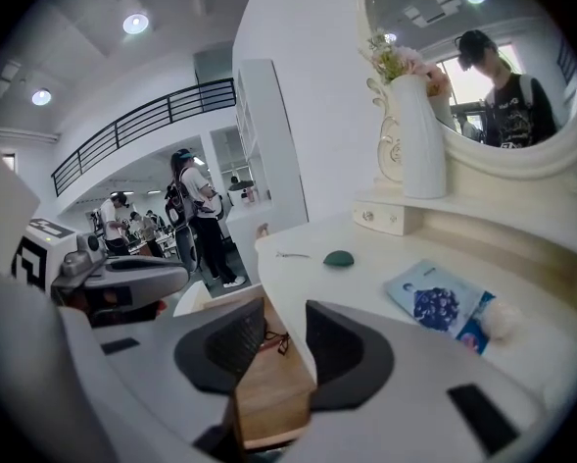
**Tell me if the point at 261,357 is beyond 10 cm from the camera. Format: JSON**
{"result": true}

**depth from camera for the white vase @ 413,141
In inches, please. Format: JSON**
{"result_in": 8.0}

